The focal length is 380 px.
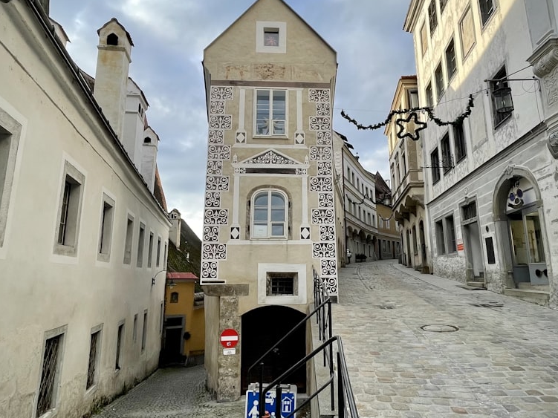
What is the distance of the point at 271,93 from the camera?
12691 millimetres

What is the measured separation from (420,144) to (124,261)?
16.8m

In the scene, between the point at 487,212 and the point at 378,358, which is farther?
the point at 487,212

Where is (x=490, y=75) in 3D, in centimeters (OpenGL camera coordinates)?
(702, 445, -1271)

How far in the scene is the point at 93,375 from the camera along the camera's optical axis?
29.5 ft

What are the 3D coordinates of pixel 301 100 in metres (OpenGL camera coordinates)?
(0.74, 3.62, -12.66)

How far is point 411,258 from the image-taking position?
25.5 metres

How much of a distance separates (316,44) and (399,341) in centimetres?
1034

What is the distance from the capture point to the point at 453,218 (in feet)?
54.4

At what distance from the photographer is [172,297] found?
24831 millimetres

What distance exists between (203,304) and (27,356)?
2207 centimetres

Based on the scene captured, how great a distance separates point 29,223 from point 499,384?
7047 mm

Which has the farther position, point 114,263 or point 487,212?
point 487,212

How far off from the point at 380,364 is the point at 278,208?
6.69m

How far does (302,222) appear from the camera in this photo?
1178 centimetres

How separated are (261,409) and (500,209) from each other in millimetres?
11021

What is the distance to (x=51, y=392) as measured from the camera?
22.4 ft

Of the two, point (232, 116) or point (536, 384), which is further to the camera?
point (232, 116)

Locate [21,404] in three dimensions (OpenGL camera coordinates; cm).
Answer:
(-381, -288, -564)

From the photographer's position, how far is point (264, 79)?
1286cm

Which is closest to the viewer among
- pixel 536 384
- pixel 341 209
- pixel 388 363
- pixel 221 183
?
pixel 536 384

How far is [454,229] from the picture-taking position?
1679 cm

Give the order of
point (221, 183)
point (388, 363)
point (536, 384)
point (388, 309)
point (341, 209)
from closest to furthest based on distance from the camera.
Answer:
point (536, 384)
point (388, 363)
point (388, 309)
point (221, 183)
point (341, 209)
